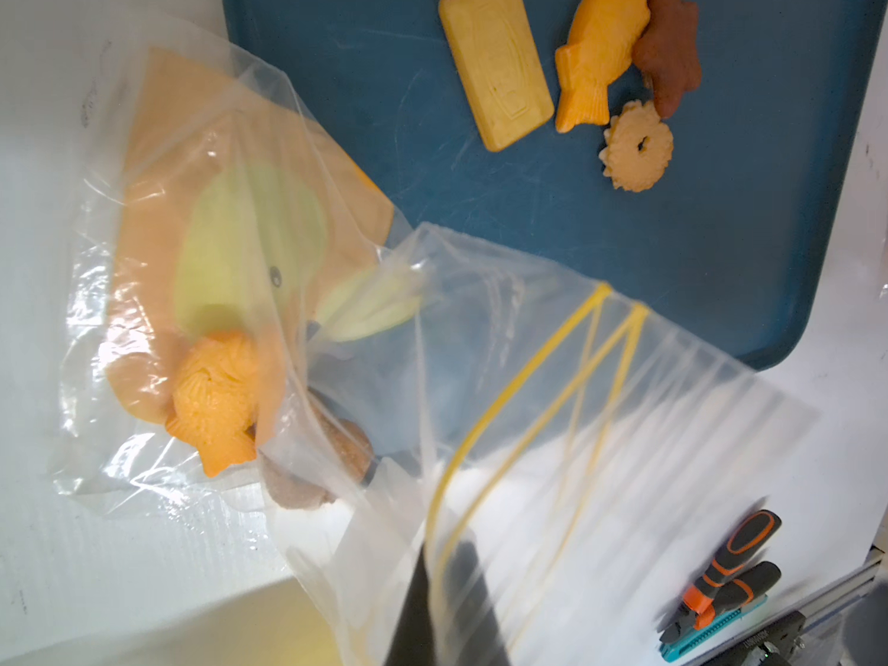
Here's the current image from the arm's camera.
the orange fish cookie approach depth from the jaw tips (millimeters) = 63
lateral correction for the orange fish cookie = left
